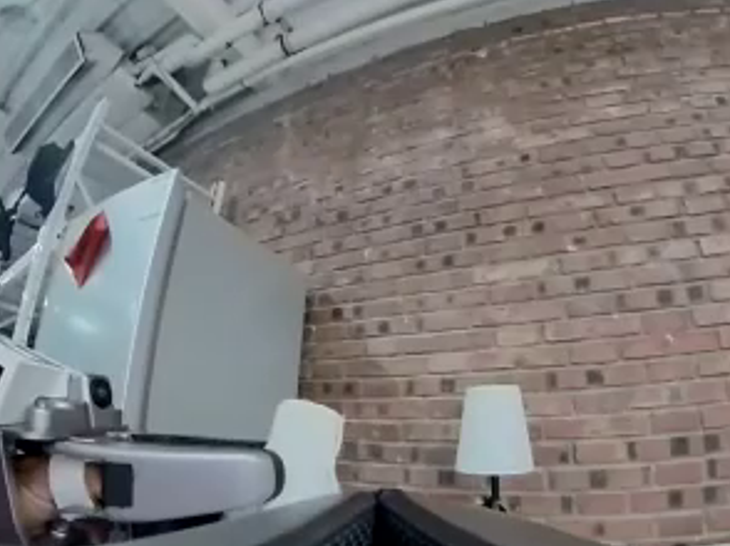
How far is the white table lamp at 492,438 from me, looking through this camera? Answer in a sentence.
The depth of the white table lamp at 492,438 is 0.709m.
